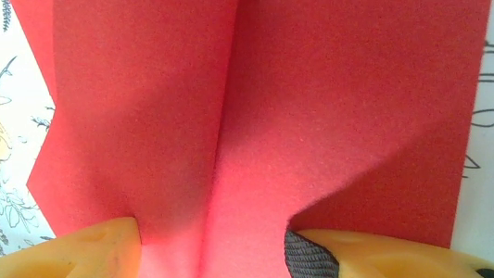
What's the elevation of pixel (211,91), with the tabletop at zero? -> 0 millimeters
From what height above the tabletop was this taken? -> 62 millimeters
